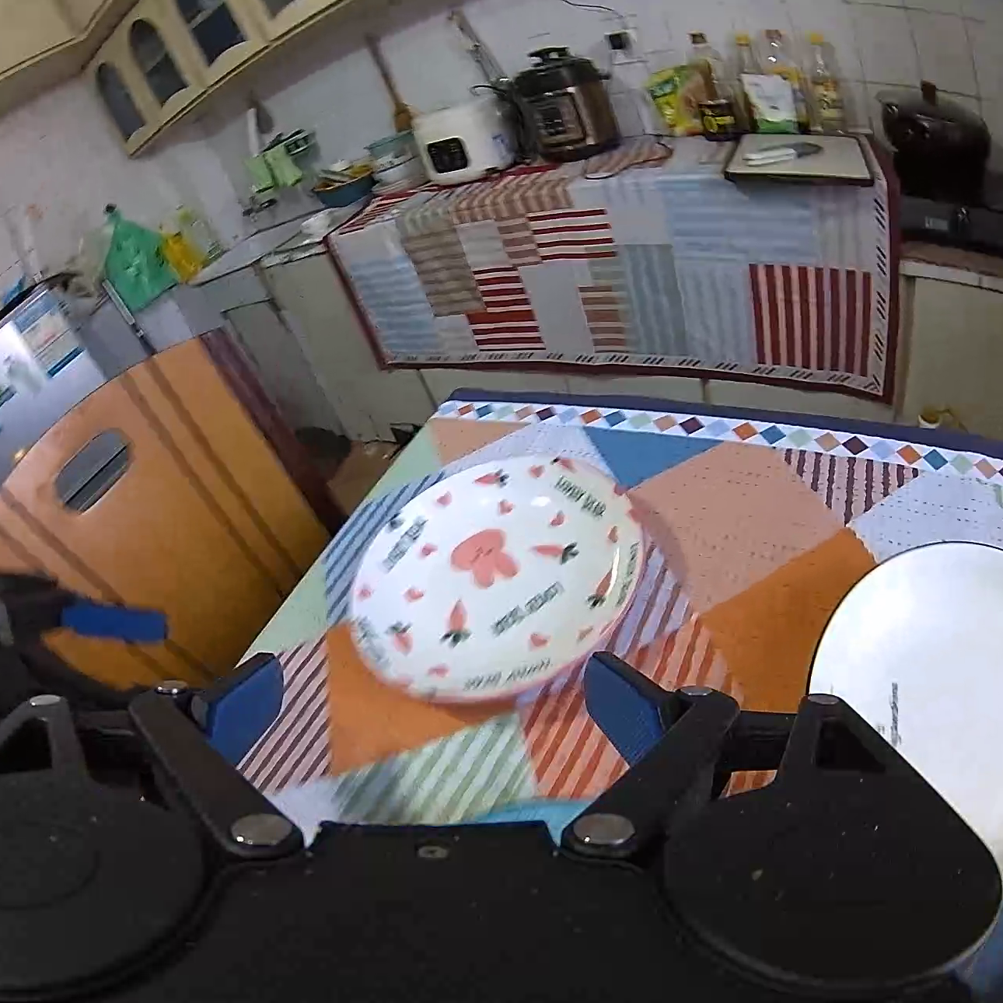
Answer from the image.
Q: What would you say the width of the lettered plate at pixel 504,573 is? (Unit: metres) Digits only.
A: 0.194
Q: What distance separates the lettered plate at pixel 504,573 from the camera? (Unit: metres) Digits only.
A: 0.391
